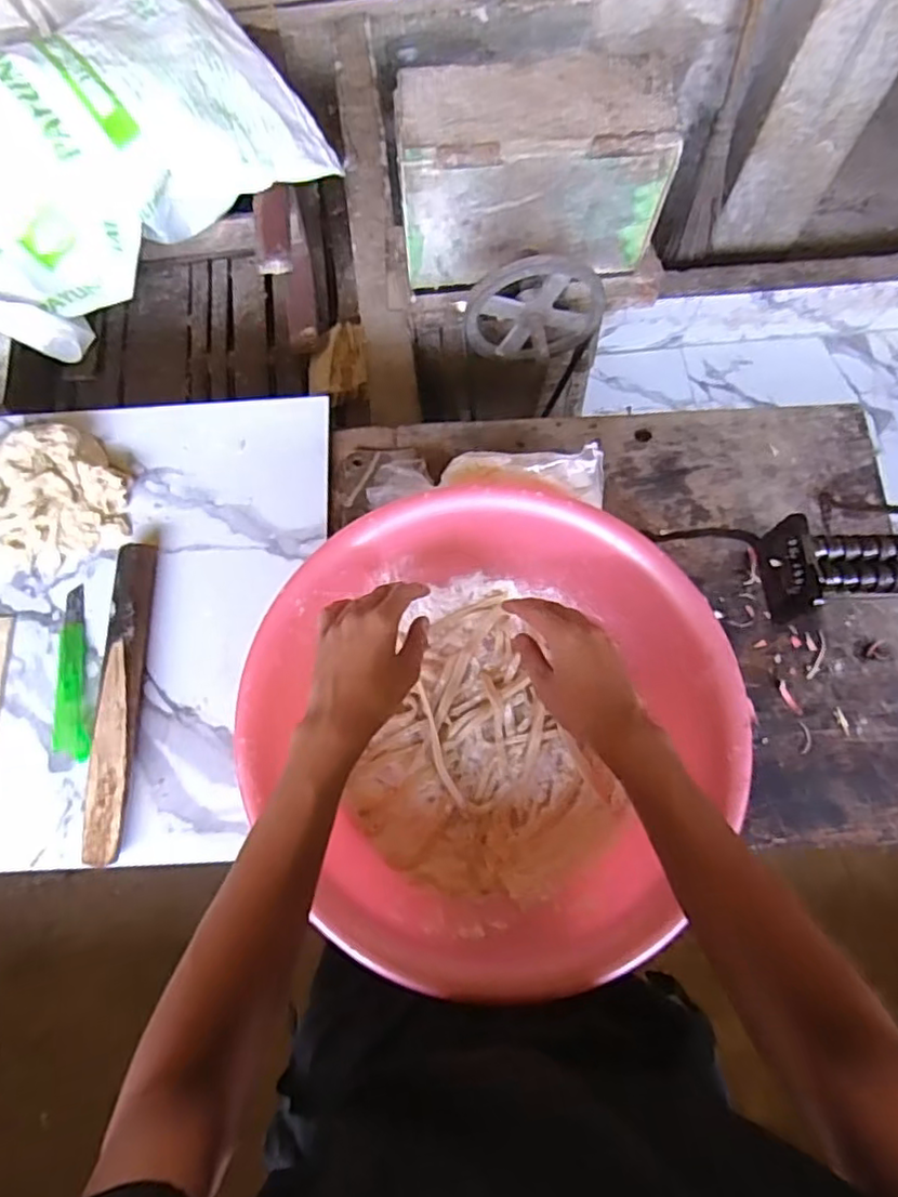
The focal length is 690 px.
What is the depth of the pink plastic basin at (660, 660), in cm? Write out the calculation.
Endpoints: (233, 741), (752, 741)
Physical size ≈ 47.0 cm
Apparent size = 752 - 233 = 519 px
Depth = focal length × physical size / apparent size = 690 × 47.0 / 519 = 62.5 cm
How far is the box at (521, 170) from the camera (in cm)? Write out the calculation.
Endpoints: (397, 156), (681, 156)
Physical size ≈ 39.4 cm
Apparent size = 681 - 397 = 284 px
Depth = focal length × physical size / apparent size = 690 × 39.4 / 284 = 95.7 cm
